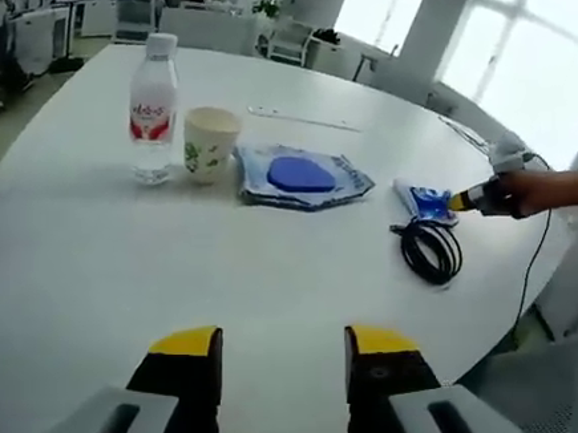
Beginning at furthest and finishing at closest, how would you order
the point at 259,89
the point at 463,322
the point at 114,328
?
1. the point at 259,89
2. the point at 463,322
3. the point at 114,328

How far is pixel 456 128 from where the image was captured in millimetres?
1405

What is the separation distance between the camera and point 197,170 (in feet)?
1.079

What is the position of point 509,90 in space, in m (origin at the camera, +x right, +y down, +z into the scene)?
(2.017, -1.112, 1.769)

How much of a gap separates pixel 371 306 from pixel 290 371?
12.0 cm

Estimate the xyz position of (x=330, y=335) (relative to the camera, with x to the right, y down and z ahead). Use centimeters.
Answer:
(3.9, 11.1, 24.4)

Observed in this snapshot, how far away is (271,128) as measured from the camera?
52.6cm

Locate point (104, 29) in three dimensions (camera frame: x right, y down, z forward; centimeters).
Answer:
(-337.2, -337.0, 343.0)

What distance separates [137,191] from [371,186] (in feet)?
1.096

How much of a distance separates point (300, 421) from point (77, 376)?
175mm

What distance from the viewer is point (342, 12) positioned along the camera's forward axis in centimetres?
367.6

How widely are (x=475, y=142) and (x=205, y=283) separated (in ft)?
5.393

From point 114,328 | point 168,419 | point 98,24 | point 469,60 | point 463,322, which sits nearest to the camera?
point 168,419

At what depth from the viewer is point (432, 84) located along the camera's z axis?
2495mm

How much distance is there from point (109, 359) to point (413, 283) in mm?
340

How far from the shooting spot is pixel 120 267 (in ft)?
0.731

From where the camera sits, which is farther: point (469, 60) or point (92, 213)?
point (469, 60)

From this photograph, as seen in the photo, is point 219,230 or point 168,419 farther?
point 219,230

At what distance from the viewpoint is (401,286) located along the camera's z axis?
0.319 meters

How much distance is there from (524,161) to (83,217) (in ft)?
2.069

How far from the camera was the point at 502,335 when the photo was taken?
11.75 inches

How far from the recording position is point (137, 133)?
0.262m

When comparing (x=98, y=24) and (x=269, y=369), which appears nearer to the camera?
(x=269, y=369)
